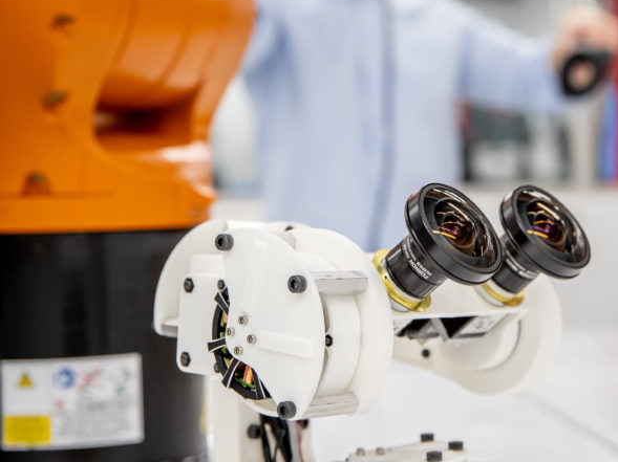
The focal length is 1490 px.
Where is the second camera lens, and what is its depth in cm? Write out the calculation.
Position in the image: (536, 242)
Edges: (509, 303), (555, 198)
Size in pixels = sqrt((555 - 509)**2 + (303 - 198)**2) = 115 px
Actual size ~ 5.9 cm
Distance from the camera = focal length * actual size / size in pixels = 1490 * 5.9 / 115 = 76.4 cm
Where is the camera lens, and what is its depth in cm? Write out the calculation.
Position in the image: (439, 247)
Edges: (388, 294), (478, 209)
Size in pixels = sqrt((478 - 388)**2 + (294 - 209)**2) = 124 px
Actual size ~ 6.1 cm
Distance from the camera = focal length * actual size / size in pixels = 1490 * 6.1 / 124 = 73.3 cm
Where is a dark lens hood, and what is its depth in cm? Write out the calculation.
Position in the image: (442, 246)
Edges: (412, 195), (489, 277)
Size in pixels = sqrt((489 - 412)**2 + (277 - 195)**2) = 112 px
Actual size ~ 5.4 cm
Distance from the camera = focal length * actual size / size in pixels = 1490 * 5.4 / 112 = 71.8 cm
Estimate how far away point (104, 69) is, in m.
0.832
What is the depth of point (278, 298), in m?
0.724
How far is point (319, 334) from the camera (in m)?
0.712
